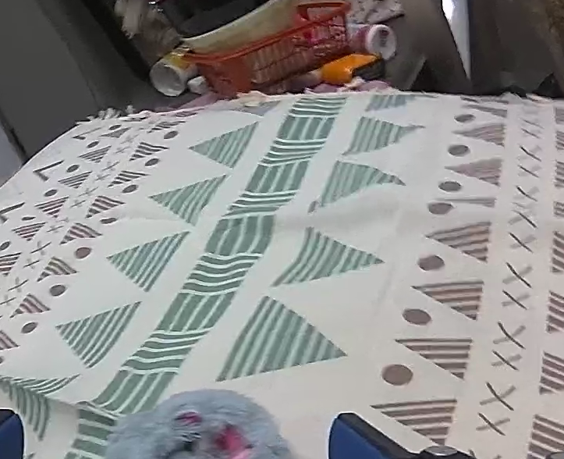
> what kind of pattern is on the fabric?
it has striped triangles, dots and little crosses in green and brown on an off-white background.
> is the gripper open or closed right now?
it's open, with a wide gap between the two blue fingers.
> Range to the spot at (395, 425)? Roughly is fine.
About 0.31 meters.
> Tell me whether the spot at (208, 279) is closer to the camera than the red basket at (275, 58). (yes/no)
Yes.
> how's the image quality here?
a bit soft and grainy
> distance from the red basket at (275, 58) to the spot at (395, 425)? Roughly is fine.
About 0.49 meters.
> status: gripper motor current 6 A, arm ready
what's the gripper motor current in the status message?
6 A
